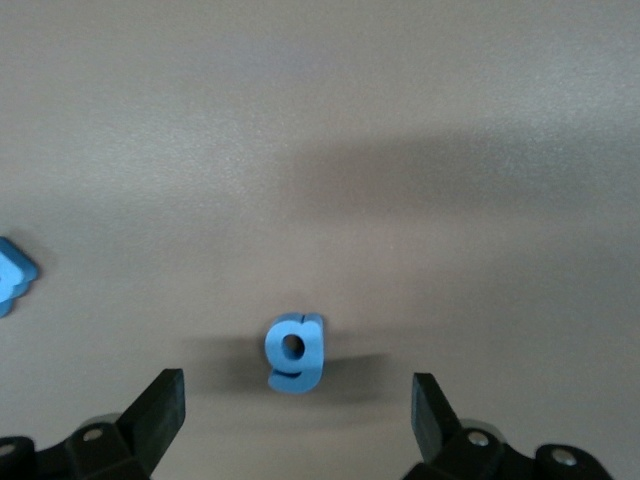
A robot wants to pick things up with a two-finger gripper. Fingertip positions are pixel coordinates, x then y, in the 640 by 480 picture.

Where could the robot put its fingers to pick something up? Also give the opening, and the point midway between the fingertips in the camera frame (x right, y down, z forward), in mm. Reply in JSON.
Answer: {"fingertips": [[242, 349], [349, 351]], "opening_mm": 46, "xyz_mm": [-12, 46, 166]}

